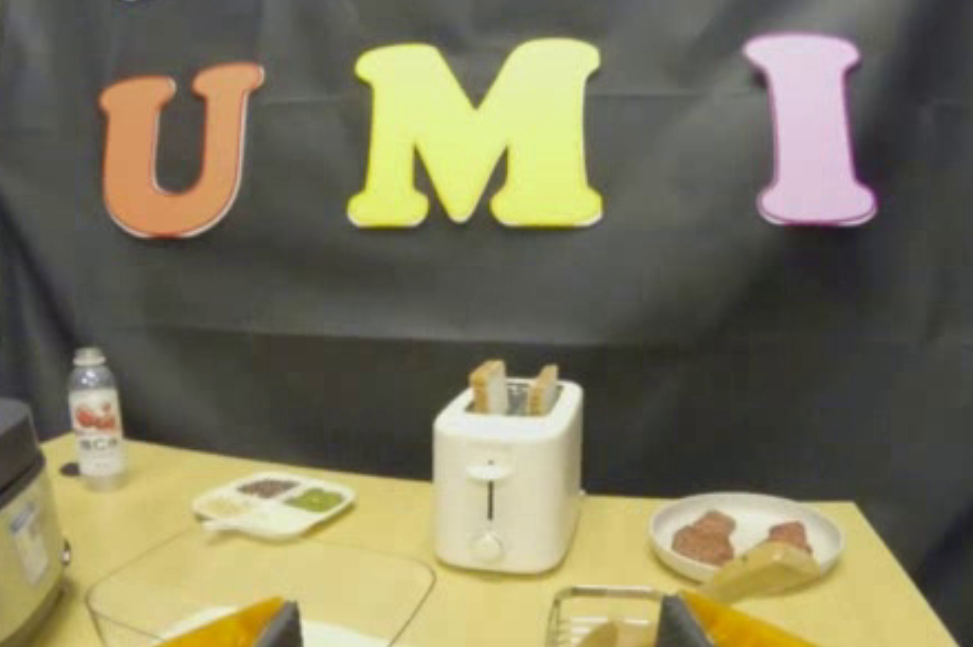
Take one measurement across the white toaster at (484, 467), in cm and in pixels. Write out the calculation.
Real size ≈ 13.8 cm
Opposite edges: (430, 466), (581, 471)
Size in pixels = √((581 - 430)² + (471 - 466)²) = 151 px
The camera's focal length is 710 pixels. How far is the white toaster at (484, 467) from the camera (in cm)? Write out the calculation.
Distance from the camera = focal length · real size / size in pixels = 710 · 13.8 / 151 = 64.9 cm
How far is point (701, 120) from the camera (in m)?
0.880
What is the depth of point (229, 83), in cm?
99.8
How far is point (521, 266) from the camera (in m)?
0.947
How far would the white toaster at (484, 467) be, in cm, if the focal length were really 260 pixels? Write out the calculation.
Distance from the camera = focal length · real size / size in pixels = 260 · 13.8 / 151 = 23.8 cm
